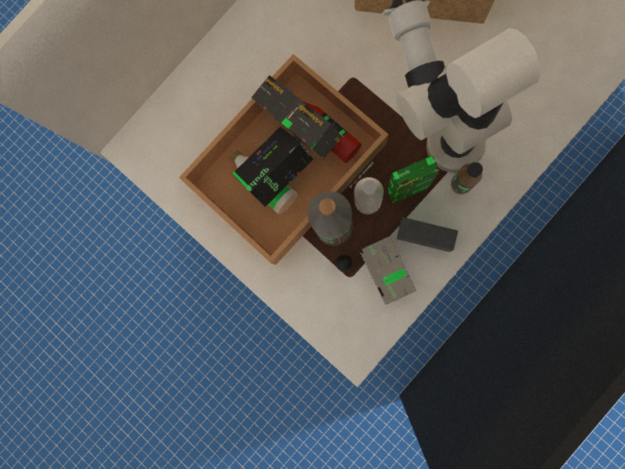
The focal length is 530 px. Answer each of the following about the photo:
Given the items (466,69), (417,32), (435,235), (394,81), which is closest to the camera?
(466,69)

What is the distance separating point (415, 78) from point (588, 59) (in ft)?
1.77

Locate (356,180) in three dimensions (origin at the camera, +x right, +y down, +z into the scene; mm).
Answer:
(107, -130, 1273)

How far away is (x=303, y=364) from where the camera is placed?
1922mm

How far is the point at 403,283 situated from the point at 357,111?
41.1 cm

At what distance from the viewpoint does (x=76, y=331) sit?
2010 mm

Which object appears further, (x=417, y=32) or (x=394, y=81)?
(x=394, y=81)

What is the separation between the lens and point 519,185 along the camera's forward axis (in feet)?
4.08

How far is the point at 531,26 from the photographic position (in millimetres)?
1284

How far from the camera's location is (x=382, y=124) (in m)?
1.29

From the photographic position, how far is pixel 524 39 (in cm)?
83.6

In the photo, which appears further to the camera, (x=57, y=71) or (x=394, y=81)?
(x=394, y=81)

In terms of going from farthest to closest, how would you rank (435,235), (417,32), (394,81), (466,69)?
(394,81) → (435,235) → (417,32) → (466,69)

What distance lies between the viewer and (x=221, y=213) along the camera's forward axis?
4.003ft

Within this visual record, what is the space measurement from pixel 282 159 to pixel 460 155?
1.350 feet

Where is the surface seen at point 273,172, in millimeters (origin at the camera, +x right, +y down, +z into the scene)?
(-86, -136, 1147)

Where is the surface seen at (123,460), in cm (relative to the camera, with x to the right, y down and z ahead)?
(-69.6, 83.1, 193.8)

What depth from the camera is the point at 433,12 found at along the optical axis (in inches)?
50.50

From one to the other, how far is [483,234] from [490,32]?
1.645 feet

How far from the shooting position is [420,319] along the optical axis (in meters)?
1.91

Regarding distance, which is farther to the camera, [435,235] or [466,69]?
[435,235]

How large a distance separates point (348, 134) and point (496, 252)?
3.071ft

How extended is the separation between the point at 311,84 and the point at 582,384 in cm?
88.7
